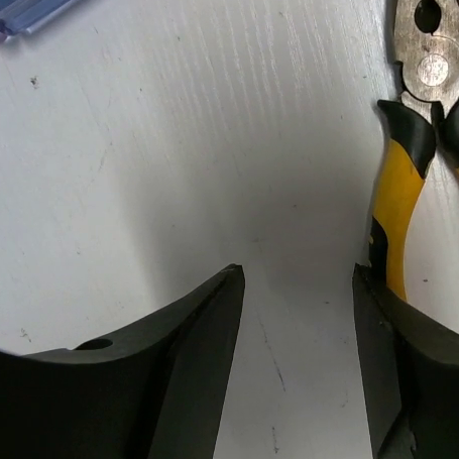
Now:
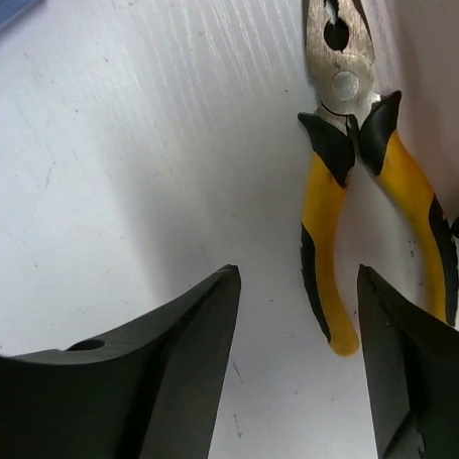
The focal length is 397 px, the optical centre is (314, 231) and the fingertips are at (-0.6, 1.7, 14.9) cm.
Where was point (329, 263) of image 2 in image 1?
[400, 261]
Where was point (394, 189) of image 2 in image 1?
out of view
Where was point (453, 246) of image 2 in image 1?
out of view
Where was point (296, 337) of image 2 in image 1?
[349, 343]
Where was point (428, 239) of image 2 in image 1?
out of view
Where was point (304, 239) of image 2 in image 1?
[374, 235]
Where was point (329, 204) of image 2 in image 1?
[406, 197]
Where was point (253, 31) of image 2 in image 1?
[336, 13]
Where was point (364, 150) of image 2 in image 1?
[449, 140]
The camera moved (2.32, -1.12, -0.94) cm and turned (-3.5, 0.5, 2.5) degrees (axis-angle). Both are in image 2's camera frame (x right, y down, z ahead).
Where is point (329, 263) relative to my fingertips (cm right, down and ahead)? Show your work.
Match in image 1: (400, 261)
Lens distortion: small
Corrected for the turn = (400, 261) rotated by (3.5, -0.5, -2.5) degrees = (397, 233)
Shift in x = 397 - 329 = 68 px
Pixels from centre = 397 - 314 = 83 px
Depth = (focal length * move right - pixels from centre * move ahead) / shift = (397 * 2.32 - 83 * (-0.94)) / 68 = (921.04 - (-78.02)) / 68 = 999.06 / 68 = 14.7 cm
Right of the camera = (x - centre x) * depth / focal length = (329 - 314) * 14.7 / 397 = 0.6 cm
Down from the camera = (y - centre y) * depth / focal length = (263 - 231) * 14.7 / 397 = 1.2 cm
From the fingertips = (right, down, depth) - fingertips = (0.6, 1.2, 14.7) - (-0.6, 1.7, 14.9) = (1.2, -0.5, -0.2) cm
Would closing now pinch that exact spot? yes
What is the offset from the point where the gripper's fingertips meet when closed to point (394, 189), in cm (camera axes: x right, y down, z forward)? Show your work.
Match in image 1: out of view, so can't triangulate
Estimated depth: about 13.6 cm
Right of the camera = (x - centre x) * depth / focal length = (394 - 314) * 13.6 / 397 = 2.7 cm
Down from the camera = (y - centre y) * depth / focal length = (189 - 231) * 13.6 / 397 = -1.4 cm
From the fingertips = (right, down, depth) - fingertips = (2.7, -1.4, 13.6) - (-0.6, 1.7, 14.9) = (3.3, -3.1, -1.3) cm
Would closing now pinch that exact spot? no
